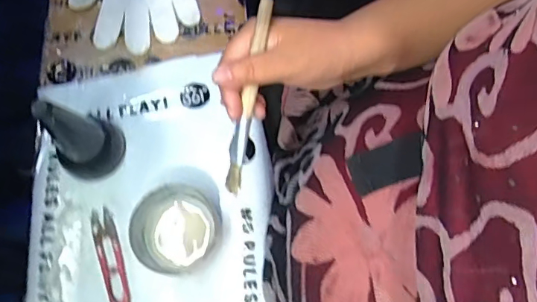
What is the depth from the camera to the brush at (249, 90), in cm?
36.2
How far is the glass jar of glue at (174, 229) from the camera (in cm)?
45.4
